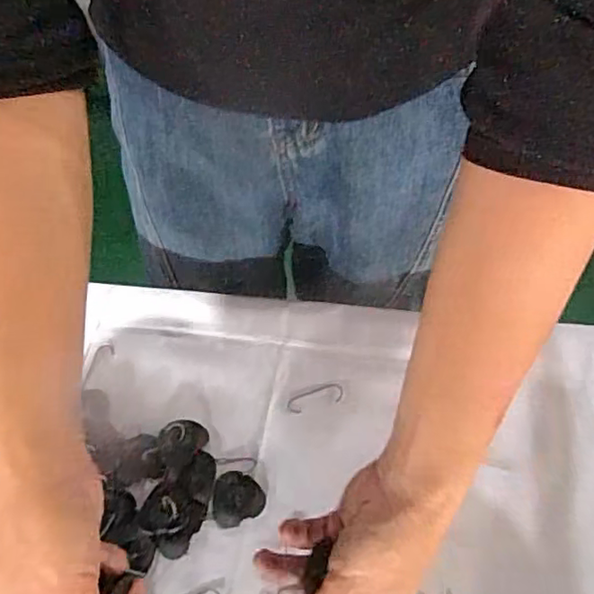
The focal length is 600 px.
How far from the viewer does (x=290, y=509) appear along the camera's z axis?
43.7cm

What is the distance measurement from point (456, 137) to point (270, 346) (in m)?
0.215

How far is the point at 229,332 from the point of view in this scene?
0.501 metres

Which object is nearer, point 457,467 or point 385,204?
point 457,467

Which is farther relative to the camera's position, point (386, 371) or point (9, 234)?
point (386, 371)

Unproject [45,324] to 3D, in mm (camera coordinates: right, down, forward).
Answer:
(-126, 12, 302)

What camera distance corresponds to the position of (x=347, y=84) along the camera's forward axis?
36.1 centimetres

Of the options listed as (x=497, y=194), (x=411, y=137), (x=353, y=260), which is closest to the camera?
(x=497, y=194)

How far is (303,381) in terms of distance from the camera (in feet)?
1.570

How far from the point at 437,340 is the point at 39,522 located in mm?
207

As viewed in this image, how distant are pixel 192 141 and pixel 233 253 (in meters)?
0.138

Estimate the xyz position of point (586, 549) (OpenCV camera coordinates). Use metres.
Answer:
(0.187, 0.160, 0.420)

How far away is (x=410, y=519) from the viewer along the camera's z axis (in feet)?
1.053

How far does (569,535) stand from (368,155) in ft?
0.924

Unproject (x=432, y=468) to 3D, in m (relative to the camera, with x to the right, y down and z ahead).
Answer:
(0.068, 0.084, 0.317)

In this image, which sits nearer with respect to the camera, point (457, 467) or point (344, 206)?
point (457, 467)

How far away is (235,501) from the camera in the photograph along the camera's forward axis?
0.442 meters

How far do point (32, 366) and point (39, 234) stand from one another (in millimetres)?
65

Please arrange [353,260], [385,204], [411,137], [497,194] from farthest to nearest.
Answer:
[353,260], [385,204], [411,137], [497,194]

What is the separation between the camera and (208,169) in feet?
1.439

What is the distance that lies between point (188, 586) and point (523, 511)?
227 millimetres

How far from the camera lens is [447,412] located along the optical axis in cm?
31.1

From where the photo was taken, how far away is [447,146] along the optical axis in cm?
42.3
